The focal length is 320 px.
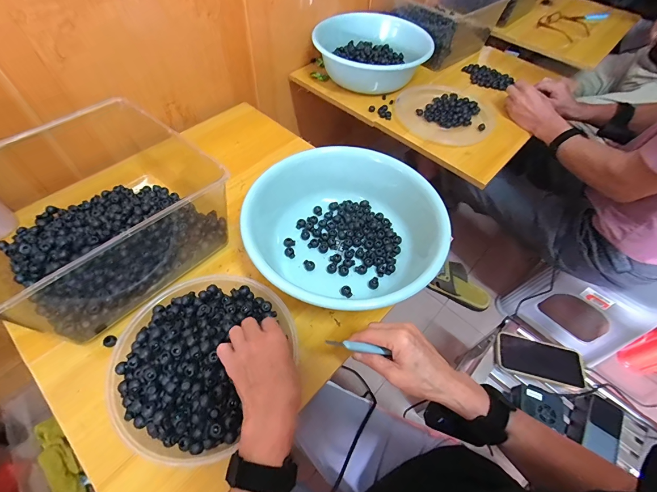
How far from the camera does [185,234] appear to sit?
20.37 inches

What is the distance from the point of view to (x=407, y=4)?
36.52 inches

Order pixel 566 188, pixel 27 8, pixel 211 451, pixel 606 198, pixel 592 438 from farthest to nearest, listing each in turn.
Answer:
pixel 566 188 → pixel 606 198 → pixel 592 438 → pixel 27 8 → pixel 211 451

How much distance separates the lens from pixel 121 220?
20.06 inches

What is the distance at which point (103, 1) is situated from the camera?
0.510m

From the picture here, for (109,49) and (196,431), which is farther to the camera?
(109,49)

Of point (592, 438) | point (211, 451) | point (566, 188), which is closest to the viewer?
point (211, 451)

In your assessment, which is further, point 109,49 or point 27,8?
point 109,49

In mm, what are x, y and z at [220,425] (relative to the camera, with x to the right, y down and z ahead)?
(-121, 202, 360)

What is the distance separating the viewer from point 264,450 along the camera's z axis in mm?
281

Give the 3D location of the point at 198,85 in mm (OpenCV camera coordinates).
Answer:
(-288, -356, 712)

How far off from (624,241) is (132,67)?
1037mm

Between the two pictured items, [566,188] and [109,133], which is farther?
[566,188]

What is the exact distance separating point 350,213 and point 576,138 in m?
0.520

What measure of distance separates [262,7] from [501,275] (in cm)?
119.6

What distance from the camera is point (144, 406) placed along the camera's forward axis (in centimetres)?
36.1

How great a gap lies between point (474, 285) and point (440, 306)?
137mm

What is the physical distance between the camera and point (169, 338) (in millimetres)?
406

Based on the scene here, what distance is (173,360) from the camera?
38.4 centimetres

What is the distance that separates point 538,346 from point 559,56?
956mm

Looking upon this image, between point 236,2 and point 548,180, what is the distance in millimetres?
982

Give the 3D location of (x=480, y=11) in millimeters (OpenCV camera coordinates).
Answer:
(476, -736, 1004)

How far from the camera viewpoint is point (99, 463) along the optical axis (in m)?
0.366
